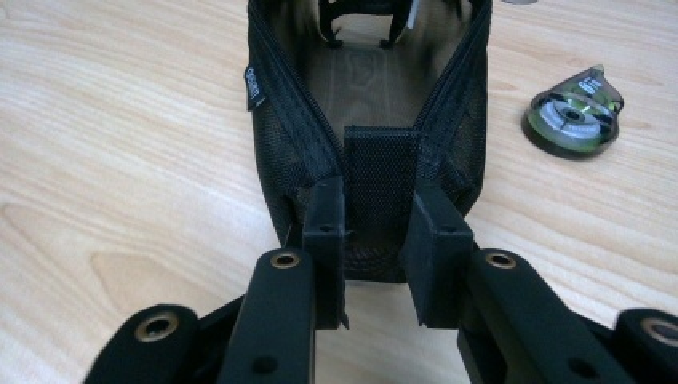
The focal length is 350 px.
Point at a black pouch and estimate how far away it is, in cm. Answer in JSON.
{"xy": [368, 108], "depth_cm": 22.3}
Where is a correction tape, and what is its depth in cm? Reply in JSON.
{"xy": [571, 125], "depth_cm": 19.6}
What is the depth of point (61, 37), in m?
0.26
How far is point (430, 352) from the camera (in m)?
0.13
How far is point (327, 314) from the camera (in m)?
0.08
